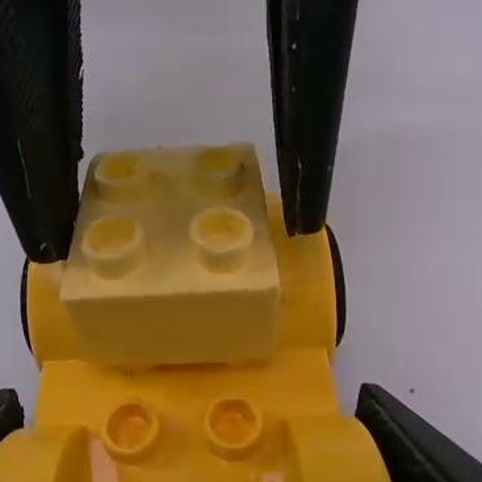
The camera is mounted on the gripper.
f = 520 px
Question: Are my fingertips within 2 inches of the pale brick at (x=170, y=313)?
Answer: yes

